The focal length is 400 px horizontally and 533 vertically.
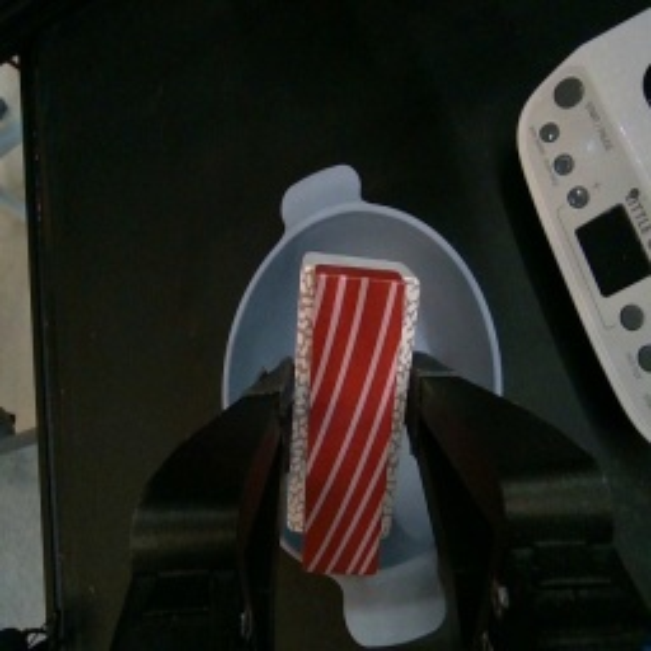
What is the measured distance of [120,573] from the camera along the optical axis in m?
0.24

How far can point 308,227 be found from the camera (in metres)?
0.19

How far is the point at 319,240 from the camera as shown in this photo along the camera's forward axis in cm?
19.9
